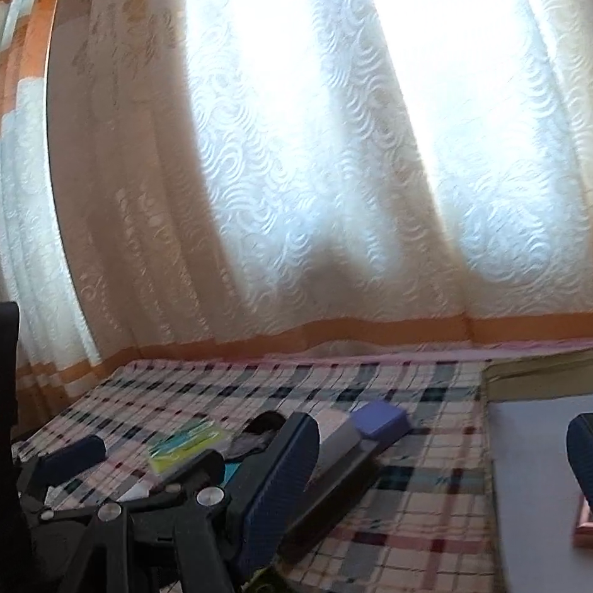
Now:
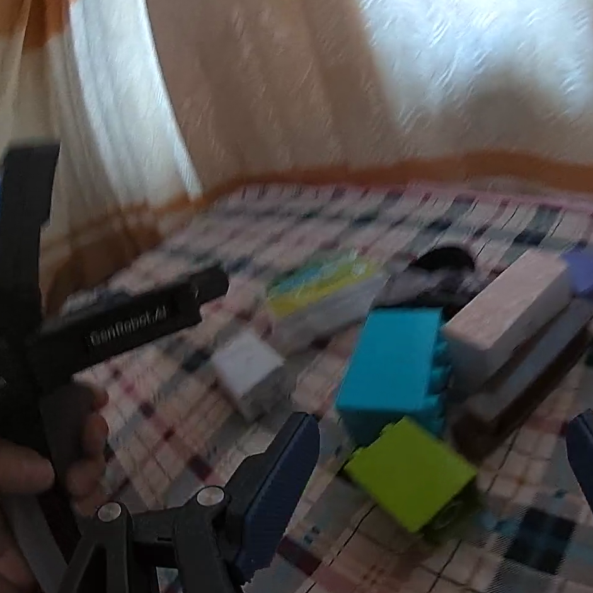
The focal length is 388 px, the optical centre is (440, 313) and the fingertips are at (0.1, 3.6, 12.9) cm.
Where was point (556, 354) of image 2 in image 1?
[338, 483]
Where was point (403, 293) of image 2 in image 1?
[242, 449]
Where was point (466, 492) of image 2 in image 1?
[271, 577]
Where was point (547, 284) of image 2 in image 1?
[331, 432]
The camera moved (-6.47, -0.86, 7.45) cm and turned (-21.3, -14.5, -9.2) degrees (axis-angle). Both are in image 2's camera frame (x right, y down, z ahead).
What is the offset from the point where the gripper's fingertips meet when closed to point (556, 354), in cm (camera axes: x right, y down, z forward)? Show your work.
In image 1: (338, 483)
Lens distortion: too large to triangulate
Depth by eye ~ 17.1 cm
Right of the camera ~ 5.3 cm
Down from the camera ~ 1.9 cm
Offset = (right, down, depth) - fingertips = (5.3, 1.9, 17.1) - (0.1, 3.6, 12.9) = (5.2, -1.7, 4.2) cm
Between the fingers? no
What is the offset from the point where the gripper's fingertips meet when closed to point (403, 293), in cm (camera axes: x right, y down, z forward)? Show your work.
In image 1: (242, 449)
Lens distortion: too large to triangulate
Depth by eye ~ 21.7 cm
Right of the camera = (x - centre x) * depth / focal length = (403 - 440) * 21.7 / 388 = -2.1 cm
Down from the camera = (y - centre y) * depth / focal length = (293 - 313) * 21.7 / 388 = -1.1 cm
Offset = (right, down, depth) - fingertips = (-2.1, -1.1, 21.7) - (0.1, 3.6, 12.9) = (-2.2, -4.7, 8.8) cm
Between the fingers? no
